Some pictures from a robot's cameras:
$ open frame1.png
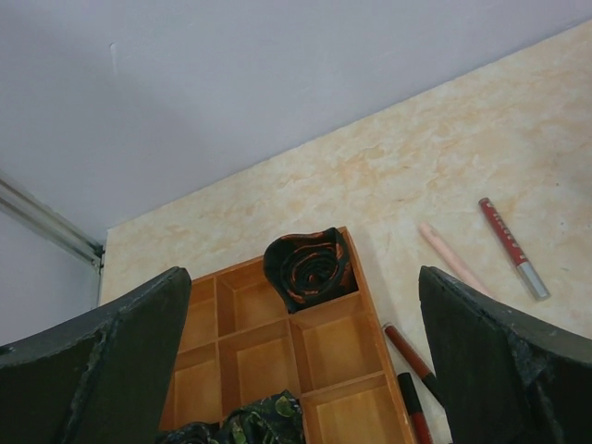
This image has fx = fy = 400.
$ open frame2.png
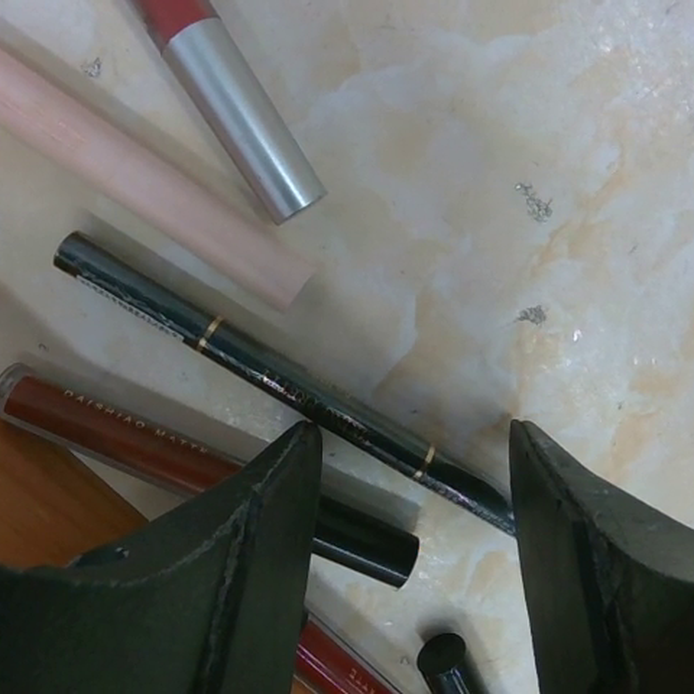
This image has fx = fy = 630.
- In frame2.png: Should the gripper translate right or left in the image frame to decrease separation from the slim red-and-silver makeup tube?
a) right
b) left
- b
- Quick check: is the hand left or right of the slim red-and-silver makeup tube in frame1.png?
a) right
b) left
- b
